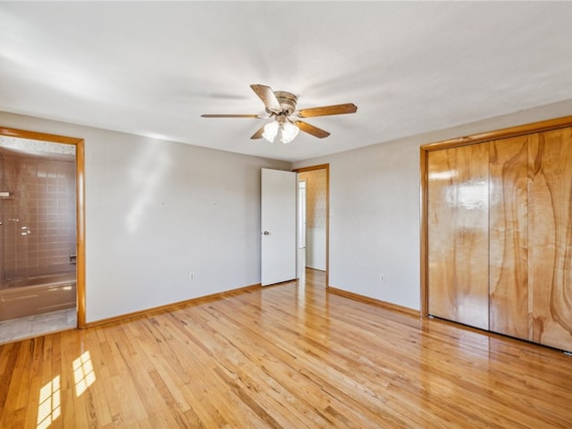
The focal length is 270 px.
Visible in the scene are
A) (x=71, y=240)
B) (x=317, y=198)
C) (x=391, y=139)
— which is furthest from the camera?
(x=317, y=198)

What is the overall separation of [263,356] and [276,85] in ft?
7.62

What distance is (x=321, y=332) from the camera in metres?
2.95

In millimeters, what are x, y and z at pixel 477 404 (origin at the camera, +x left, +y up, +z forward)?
(-1311, -1302, 1820)

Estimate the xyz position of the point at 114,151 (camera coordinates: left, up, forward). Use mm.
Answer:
(2079, 769, 3237)

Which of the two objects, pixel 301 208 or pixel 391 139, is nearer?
pixel 391 139

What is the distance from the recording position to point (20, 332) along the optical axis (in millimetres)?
2935

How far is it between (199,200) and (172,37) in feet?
8.89

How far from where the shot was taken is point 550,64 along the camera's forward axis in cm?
179

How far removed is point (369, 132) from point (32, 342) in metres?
4.30

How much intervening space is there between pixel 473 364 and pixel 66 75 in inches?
156

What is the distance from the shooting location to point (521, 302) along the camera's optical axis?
8.80 feet

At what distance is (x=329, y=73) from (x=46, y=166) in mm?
4787

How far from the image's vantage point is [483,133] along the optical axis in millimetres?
2863

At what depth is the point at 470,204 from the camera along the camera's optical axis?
3.02 m

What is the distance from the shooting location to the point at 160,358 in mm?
2430

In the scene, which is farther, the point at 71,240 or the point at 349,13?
the point at 71,240

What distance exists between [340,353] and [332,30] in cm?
254

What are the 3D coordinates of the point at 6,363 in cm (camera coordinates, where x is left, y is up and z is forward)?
(242, -129, 233)

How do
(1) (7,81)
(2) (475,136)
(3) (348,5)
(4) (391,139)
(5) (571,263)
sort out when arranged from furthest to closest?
(4) (391,139) → (2) (475,136) → (5) (571,263) → (1) (7,81) → (3) (348,5)

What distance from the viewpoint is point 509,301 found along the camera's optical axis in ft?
9.03

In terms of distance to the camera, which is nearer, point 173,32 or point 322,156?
point 173,32

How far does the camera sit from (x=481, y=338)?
9.16 ft
